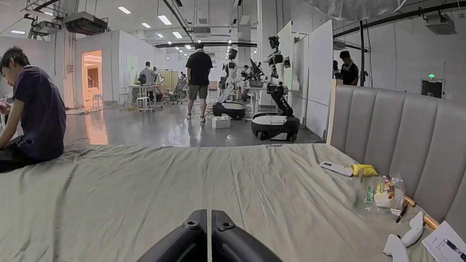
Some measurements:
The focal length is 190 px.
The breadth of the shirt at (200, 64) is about 0.5 metres.
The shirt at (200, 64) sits 3.9 metres from the camera.
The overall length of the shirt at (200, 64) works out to 0.8 metres.
